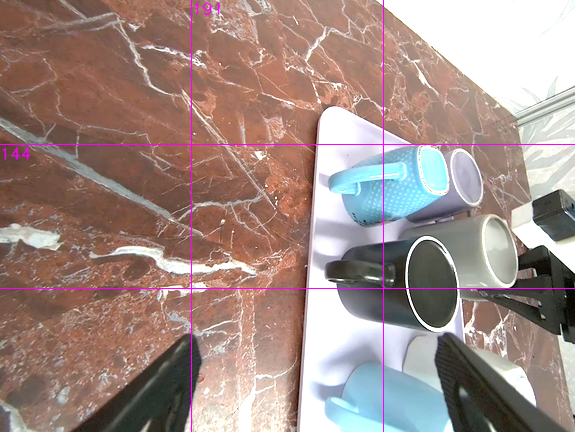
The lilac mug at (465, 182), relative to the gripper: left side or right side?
Easy: right.
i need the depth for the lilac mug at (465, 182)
Its depth is about 32.9 cm.
